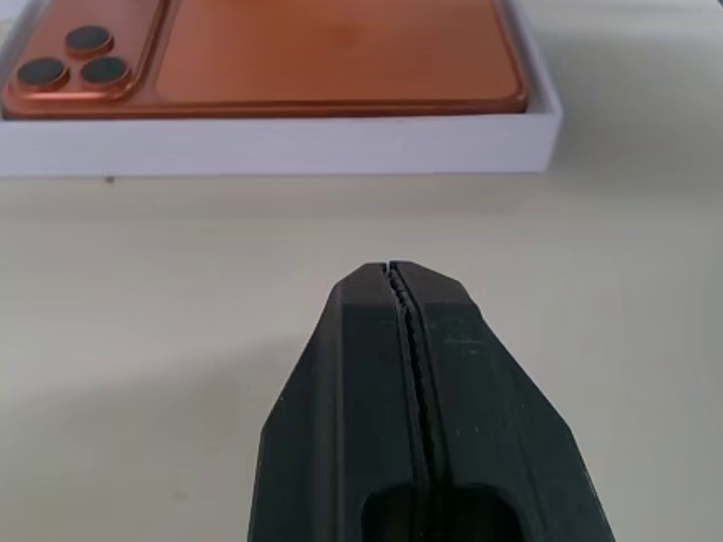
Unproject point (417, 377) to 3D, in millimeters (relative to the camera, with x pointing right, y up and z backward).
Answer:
(6, -11, -69)

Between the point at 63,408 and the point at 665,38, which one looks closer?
the point at 63,408

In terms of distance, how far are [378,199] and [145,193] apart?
63mm

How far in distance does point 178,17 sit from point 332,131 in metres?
0.073

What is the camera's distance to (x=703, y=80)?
0.217m

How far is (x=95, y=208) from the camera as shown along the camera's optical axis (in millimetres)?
170

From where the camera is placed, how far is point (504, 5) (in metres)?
0.216

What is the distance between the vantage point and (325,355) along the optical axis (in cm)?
7.4

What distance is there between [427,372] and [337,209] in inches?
4.17

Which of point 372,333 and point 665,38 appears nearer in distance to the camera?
point 372,333

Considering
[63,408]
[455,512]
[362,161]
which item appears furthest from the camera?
[362,161]

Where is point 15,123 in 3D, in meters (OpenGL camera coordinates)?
(-0.091, 0.039, -0.164)

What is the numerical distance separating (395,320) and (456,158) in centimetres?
10.9

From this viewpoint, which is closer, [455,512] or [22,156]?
[455,512]

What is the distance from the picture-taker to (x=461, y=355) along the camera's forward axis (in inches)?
2.78

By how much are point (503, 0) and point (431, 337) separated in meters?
0.181

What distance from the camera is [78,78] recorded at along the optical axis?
0.175 metres

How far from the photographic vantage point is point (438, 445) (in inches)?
2.45

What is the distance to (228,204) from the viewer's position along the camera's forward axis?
17.2 centimetres

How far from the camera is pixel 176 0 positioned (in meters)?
0.207

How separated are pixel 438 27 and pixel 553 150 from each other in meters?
0.054

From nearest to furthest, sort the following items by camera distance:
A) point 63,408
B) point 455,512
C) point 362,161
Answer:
point 455,512 < point 63,408 < point 362,161

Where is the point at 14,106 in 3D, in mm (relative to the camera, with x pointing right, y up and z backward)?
(-94, 44, -168)
